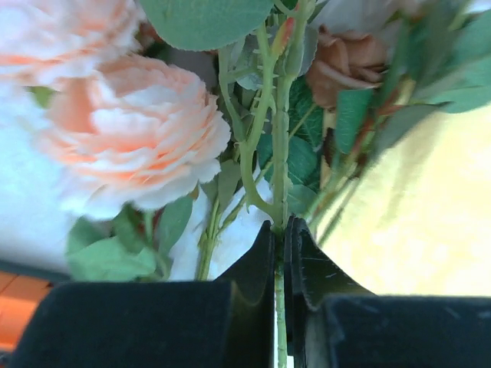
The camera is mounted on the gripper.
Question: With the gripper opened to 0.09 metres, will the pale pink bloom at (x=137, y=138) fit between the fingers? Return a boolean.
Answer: True

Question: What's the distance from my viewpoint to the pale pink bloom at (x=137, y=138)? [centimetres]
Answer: It's 12.1 centimetres away.

